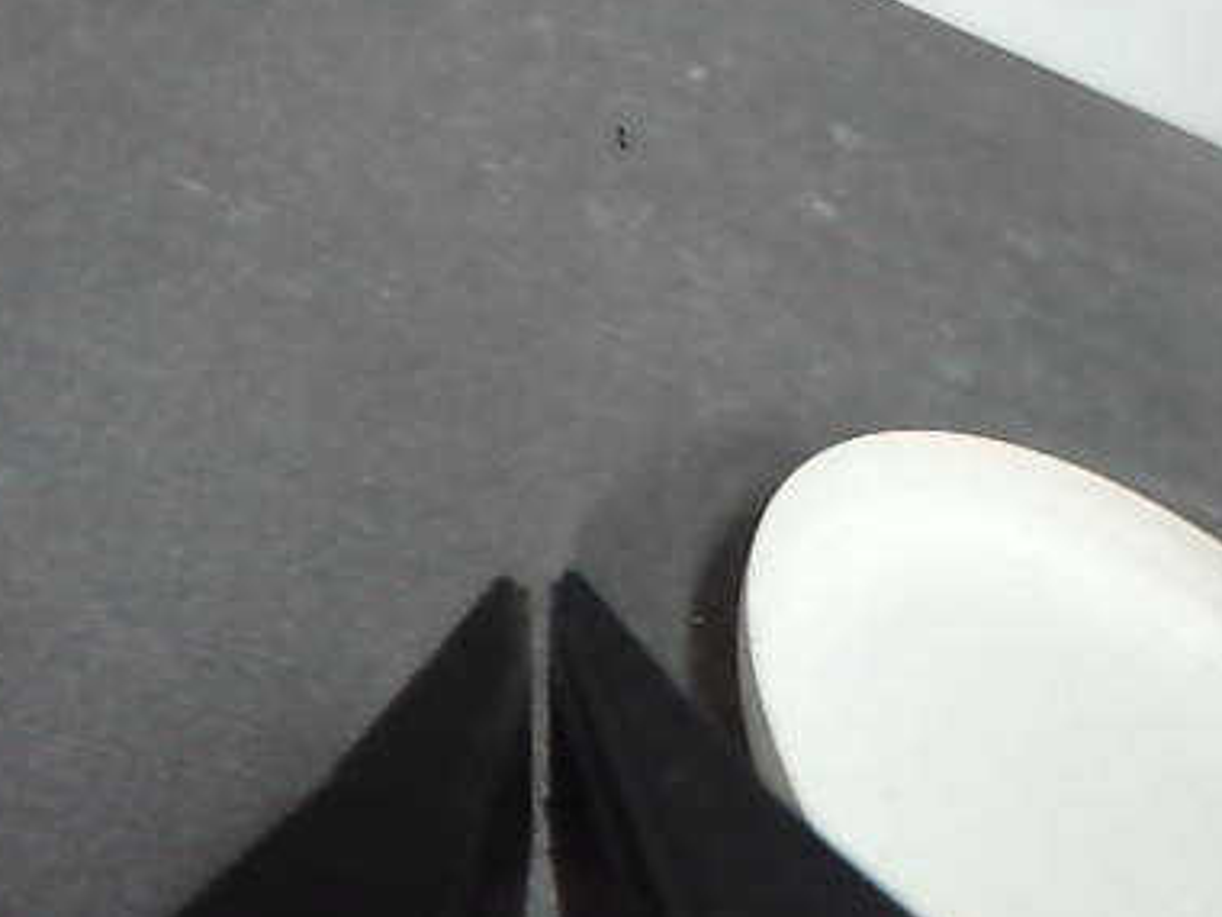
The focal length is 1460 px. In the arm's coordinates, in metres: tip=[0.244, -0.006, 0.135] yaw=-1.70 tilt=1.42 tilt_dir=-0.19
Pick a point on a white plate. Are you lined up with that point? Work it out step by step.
White plate: at (1066, 725)
Going straight down, the gripper lands: below the image
Gap right in the image ≈ 0.175 m
Gap up in the image ≈ 0.147 m
Image right, in the arm's axes = (cos(yaw), sin(yaw)) = (cos(-1.70), sin(-1.70)) = (-0.129, -0.992)
Image up, in the arm's axes = (-sin(yaw), cos(yaw)) = (0.992, -0.129)
Move = gap right × image right + gap up × image up = 0.175 × (-0.129, -0.992) + 0.147 × (0.992, -0.129) = (0.123, -0.193) m
Goal = tip + move = (0.244, -0.006) + (0.123, -0.193) = (0.367, -0.199) m
Distance to move = √(0.123² + (-0.193)²) = 0.229 m
Lined up (within 0.02 m)? 0.229 ≥ 0.02, so no
